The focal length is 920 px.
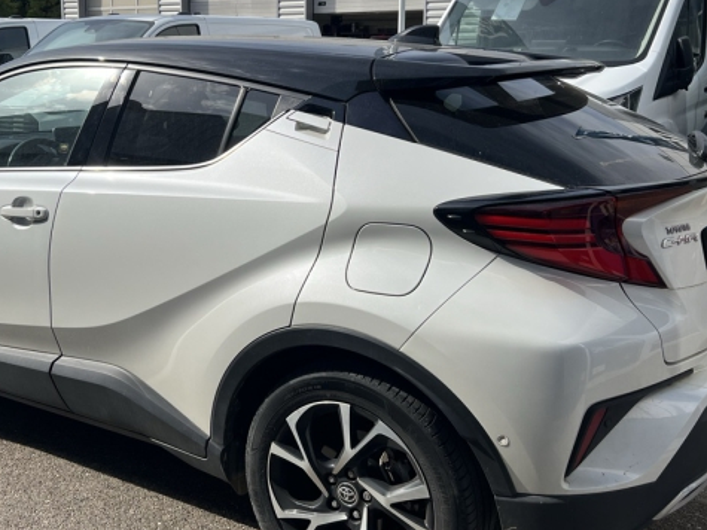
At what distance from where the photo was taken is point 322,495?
8.90 ft

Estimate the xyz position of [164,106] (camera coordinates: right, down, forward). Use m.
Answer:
(-0.63, -0.53, 3.01)

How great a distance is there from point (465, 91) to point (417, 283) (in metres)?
0.64

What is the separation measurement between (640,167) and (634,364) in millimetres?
620

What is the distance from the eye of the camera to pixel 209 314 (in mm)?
2796

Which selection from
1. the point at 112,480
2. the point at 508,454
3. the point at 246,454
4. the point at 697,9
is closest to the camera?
the point at 508,454

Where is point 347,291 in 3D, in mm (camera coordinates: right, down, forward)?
(-18, 70, 2493)

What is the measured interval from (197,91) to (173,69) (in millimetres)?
148

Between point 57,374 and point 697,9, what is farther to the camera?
point 697,9

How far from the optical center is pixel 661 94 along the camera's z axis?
681 cm

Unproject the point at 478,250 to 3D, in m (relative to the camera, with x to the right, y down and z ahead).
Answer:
(0.32, -0.04, 2.39)

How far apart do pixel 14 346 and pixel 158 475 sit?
745mm

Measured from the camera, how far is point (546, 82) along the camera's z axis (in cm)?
306

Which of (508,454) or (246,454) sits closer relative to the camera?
(508,454)

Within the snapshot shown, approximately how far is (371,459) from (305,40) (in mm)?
1492

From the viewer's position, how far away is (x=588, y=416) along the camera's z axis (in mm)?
2338

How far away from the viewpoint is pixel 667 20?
22.8 feet

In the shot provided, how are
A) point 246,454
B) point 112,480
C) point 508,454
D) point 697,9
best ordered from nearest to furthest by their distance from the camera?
1. point 508,454
2. point 246,454
3. point 112,480
4. point 697,9

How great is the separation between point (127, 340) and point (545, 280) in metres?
1.41

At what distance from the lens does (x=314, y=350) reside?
2627 mm

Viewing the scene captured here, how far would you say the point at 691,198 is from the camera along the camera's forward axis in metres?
2.62

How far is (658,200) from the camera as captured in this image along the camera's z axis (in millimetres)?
2503

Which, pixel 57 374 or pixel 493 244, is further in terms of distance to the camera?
pixel 57 374
